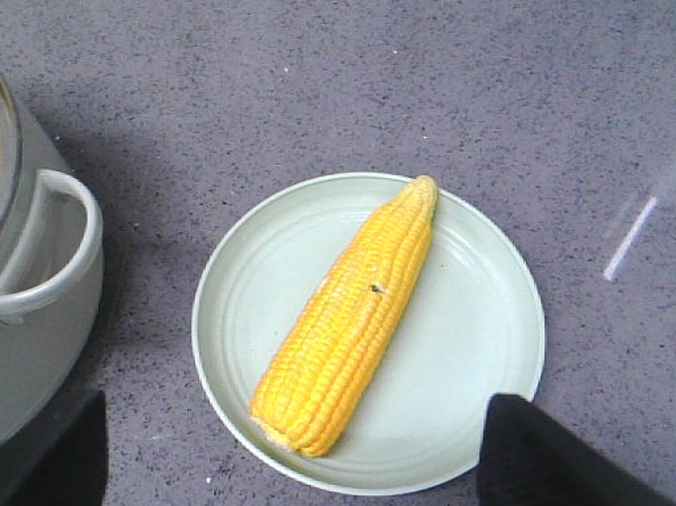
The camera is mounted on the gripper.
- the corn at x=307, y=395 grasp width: 2 inches
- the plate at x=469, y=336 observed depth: 15 inches
